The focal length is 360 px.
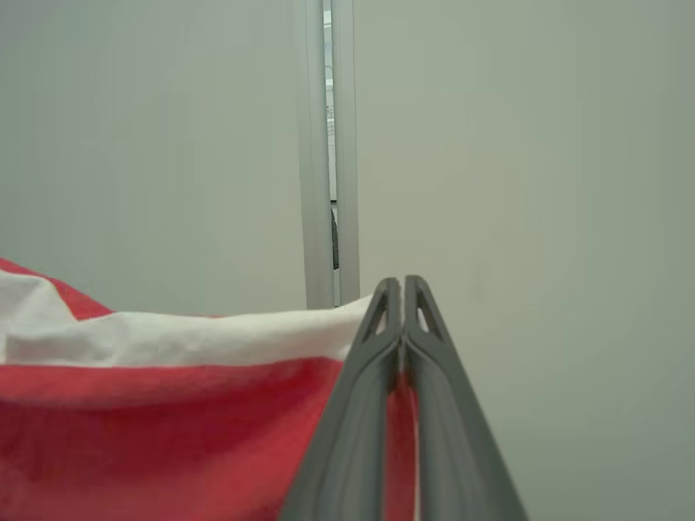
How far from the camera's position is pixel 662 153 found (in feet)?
1.239

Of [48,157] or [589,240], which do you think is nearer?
[589,240]

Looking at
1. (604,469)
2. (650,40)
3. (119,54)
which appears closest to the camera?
(650,40)

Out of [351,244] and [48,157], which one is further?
[48,157]

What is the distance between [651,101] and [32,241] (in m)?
0.912

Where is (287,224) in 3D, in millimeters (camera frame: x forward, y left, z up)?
(516, 83, 50)

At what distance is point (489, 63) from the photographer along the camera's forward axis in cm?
42.0

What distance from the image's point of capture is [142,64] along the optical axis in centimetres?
52.8

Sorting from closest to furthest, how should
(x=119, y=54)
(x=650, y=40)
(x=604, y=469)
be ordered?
1. (x=650, y=40)
2. (x=604, y=469)
3. (x=119, y=54)

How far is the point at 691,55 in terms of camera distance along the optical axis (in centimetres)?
35.2

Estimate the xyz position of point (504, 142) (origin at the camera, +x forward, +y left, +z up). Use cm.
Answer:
(42.9, -19.8, 14.8)

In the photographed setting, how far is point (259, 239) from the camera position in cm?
52.9

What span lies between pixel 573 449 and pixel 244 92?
0.668 m

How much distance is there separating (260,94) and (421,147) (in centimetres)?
23.2

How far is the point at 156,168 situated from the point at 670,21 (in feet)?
2.254

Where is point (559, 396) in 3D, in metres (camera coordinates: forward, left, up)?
(0.452, -0.287, -0.184)

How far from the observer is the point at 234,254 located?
1.771 ft

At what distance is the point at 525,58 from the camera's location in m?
0.407

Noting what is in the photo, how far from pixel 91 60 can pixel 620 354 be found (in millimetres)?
843

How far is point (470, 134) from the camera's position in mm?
440

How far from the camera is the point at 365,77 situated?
46.6 centimetres

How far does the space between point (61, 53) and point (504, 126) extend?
2.122 feet

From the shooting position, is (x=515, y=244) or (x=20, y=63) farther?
(x=20, y=63)
